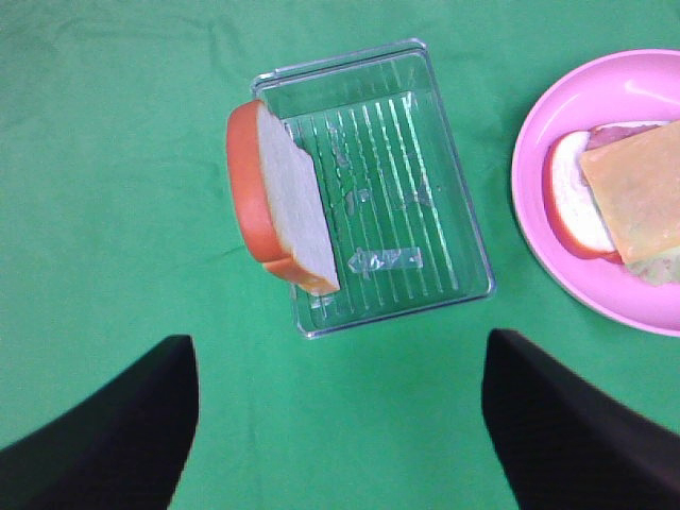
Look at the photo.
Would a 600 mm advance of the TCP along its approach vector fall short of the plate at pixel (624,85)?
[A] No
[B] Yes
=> A
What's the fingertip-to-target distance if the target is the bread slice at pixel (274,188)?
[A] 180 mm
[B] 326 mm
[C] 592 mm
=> A
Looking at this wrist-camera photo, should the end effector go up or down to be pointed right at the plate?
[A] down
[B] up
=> B
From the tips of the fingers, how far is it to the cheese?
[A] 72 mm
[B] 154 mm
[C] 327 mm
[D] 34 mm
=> C
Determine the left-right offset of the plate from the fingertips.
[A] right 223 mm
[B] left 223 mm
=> A
